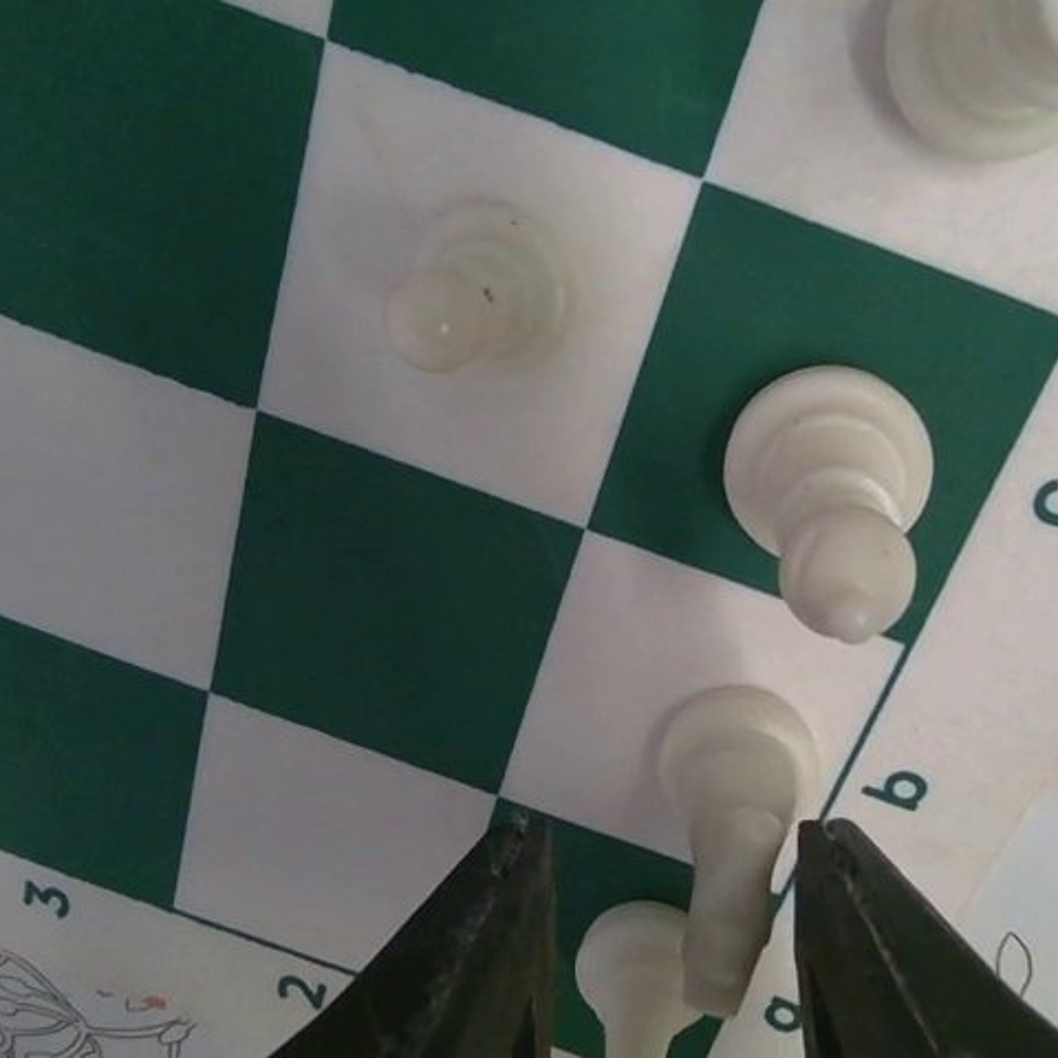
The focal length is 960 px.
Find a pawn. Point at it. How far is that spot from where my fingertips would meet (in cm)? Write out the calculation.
Where the fingertips would meet: at (672, 871), depth ~ 9.5 cm
Pawn: at (483, 296), depth ~ 7.7 cm
Forward = object depth - fingertip depth = 7.7 - 9.5 = -1.8 cm
Right of the fingertips ~ -1.6 cm
Down from the fingertips ~ -5.3 cm
Distance = sqrt(forward**2 + right**2 + down**2) = sqrt((-1.8)**2 + (-1.6)**2 + (-5.3)**2) = 5.8 cm
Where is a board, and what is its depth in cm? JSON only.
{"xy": [206, 600], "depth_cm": 11.1}
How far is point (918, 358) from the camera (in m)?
0.092
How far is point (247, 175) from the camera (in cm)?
9.2
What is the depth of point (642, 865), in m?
0.118
